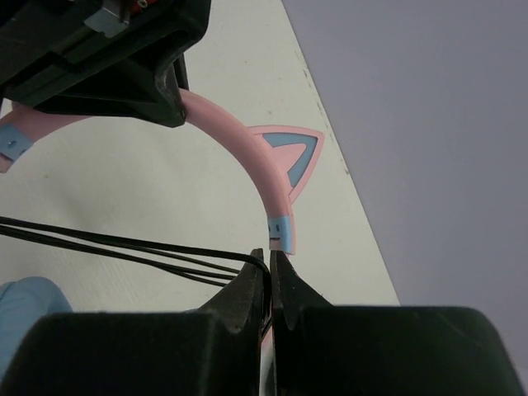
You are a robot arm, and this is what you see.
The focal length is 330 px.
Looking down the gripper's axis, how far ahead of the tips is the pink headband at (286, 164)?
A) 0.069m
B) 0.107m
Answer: A
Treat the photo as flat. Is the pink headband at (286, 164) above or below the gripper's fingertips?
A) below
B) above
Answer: B
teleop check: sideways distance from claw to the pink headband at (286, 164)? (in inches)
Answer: Right by 0.6in
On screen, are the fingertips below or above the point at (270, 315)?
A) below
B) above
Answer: B
